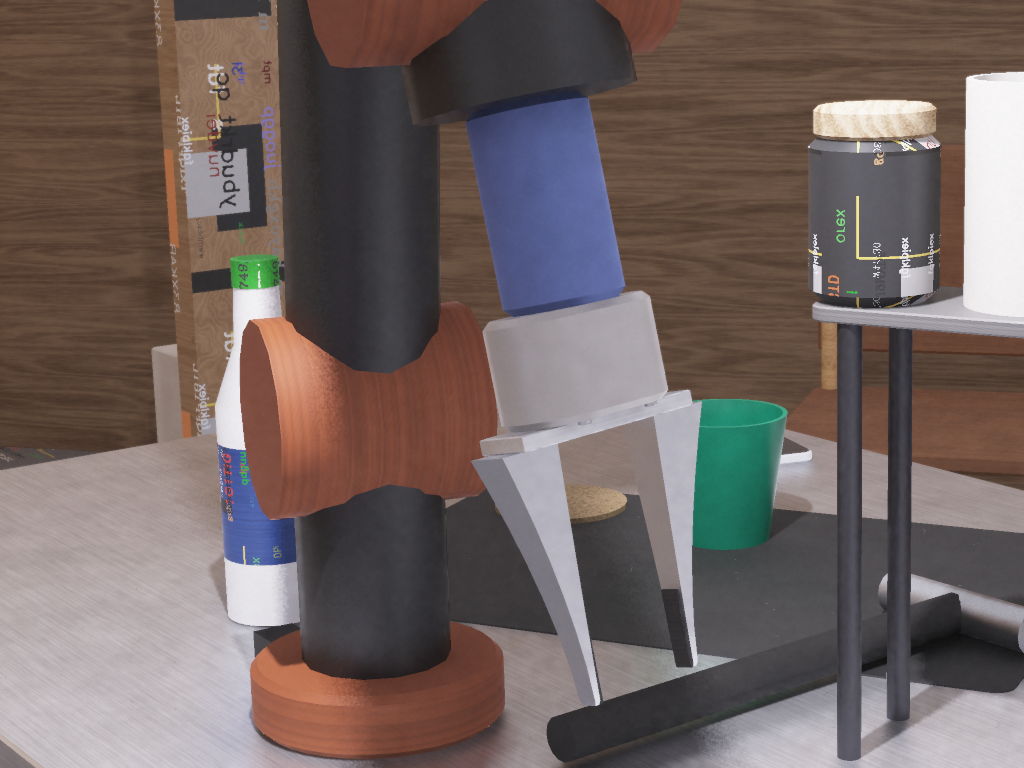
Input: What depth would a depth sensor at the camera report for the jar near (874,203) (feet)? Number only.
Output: 3.4
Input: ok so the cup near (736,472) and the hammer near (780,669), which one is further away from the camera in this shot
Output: cup
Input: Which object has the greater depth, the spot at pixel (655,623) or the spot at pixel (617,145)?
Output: spot at pixel (617,145)
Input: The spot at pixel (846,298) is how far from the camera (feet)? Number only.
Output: 3.4
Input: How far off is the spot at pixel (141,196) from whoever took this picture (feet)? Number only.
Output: 16.1
